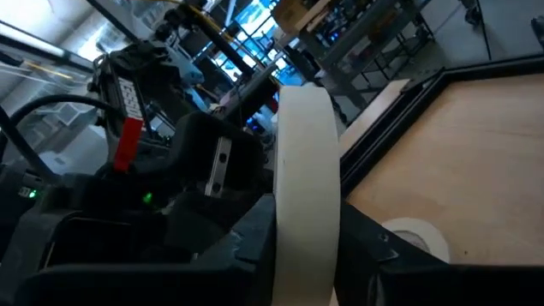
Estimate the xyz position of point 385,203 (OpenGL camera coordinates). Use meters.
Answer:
(0.157, -0.070, -0.384)

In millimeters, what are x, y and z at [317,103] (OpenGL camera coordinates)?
(16, 18, -100)

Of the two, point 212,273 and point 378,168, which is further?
point 378,168

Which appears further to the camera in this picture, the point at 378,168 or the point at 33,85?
the point at 33,85

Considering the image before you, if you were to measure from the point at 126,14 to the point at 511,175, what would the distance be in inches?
36.16

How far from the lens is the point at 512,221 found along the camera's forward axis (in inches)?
9.74

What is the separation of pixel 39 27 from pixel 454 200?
3768 mm

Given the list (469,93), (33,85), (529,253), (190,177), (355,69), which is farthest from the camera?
(33,85)

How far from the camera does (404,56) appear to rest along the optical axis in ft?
8.379

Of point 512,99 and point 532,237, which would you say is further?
point 512,99

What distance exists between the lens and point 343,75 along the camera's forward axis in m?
2.065

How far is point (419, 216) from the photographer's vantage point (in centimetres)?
32.7

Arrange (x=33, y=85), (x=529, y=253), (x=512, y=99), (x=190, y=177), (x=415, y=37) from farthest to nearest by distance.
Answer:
(x=33, y=85)
(x=415, y=37)
(x=512, y=99)
(x=529, y=253)
(x=190, y=177)

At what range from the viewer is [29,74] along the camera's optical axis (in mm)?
3086

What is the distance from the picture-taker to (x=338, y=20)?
229.7 cm

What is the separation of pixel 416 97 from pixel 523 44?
5.650ft

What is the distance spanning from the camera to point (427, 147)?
0.399m

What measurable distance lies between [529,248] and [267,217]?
0.865 feet

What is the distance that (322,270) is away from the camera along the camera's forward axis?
81 millimetres

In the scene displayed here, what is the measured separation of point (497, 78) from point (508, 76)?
14 mm

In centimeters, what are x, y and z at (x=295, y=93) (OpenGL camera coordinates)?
(0.9, 2.2, -10.5)

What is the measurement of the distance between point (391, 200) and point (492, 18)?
2435 mm

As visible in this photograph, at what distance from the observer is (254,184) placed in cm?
19.9
